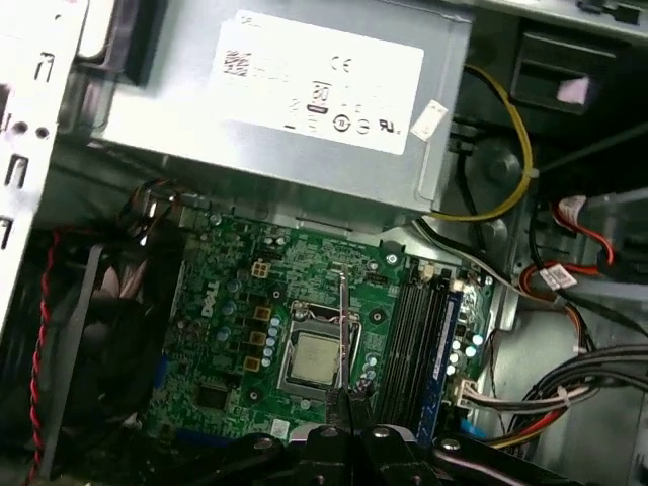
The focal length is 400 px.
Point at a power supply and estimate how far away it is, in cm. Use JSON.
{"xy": [285, 90], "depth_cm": 15.4}
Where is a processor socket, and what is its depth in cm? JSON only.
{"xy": [314, 354], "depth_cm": 28.7}
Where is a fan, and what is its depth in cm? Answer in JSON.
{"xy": [111, 333], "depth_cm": 18.0}
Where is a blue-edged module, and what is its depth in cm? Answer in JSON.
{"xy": [447, 339], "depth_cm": 27.3}
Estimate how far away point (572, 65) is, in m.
0.158
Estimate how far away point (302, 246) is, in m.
0.296
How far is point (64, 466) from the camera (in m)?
0.156
